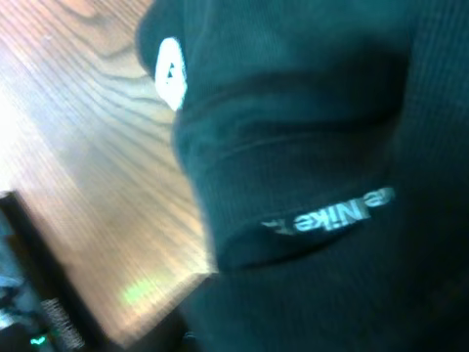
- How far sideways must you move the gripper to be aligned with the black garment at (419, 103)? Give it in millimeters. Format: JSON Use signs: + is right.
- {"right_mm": 27}
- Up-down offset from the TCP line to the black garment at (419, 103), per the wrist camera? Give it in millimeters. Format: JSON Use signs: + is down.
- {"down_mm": -59}
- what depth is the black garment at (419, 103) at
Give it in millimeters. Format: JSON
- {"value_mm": 60}
